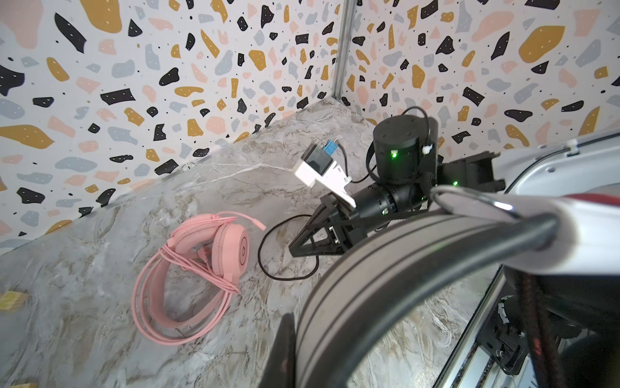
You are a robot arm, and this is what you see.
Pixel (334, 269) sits 7 centimeters from the camera.
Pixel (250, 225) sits 52 centimeters from the camera.
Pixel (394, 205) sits 30 centimeters from the camera.
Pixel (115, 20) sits 38 centimeters from the camera.
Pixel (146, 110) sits 50 centimeters from the camera.
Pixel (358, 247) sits 7 centimeters from the camera.
